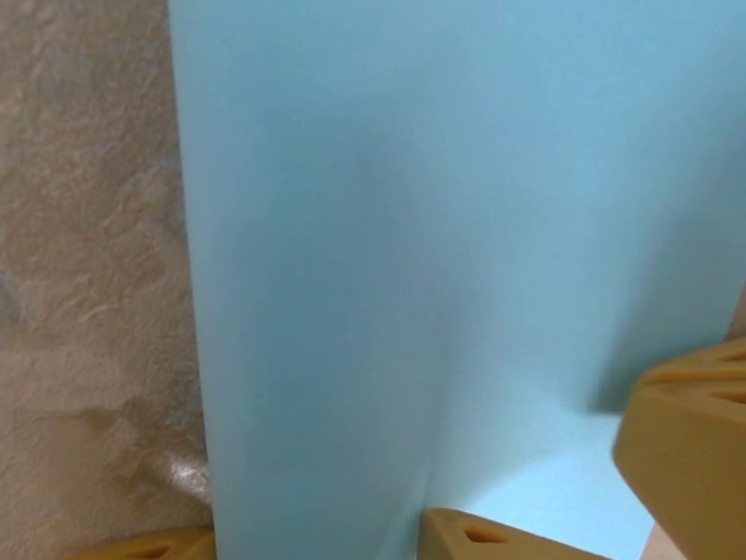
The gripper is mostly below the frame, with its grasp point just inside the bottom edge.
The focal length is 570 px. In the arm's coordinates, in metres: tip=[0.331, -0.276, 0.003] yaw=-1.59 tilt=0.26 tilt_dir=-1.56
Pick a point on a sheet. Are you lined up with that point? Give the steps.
Sheet: pixel (425, 204)
Where the gripper would land: (308, 536)
Gap right in the picture ≈ 0.014 m
Gap up in the picture ≈ 0.055 m
Picture right, in the arm's axes = (cos(yaw), sin(yaw)) = (cos(-1.59), sin(-1.59)) = (-0.019, -1.000)
Picture up, in the arm's axes = (-sin(yaw), cos(yaw)) = (1.000, -0.019)
Move = gap right * picture right + gap up * picture up = 0.014 * (-0.019, -1.000) + 0.055 * (1.000, -0.019) = (0.055, -0.015) m
Target = tip + move = (0.331, -0.276) + (0.055, -0.015) = (0.386, -0.291) m
Length of the move = sqrt(0.055^2 + (-0.015)^2) = 0.057 m
Lined up (within 0.02 m)? 0.057 >= 0.02, so no
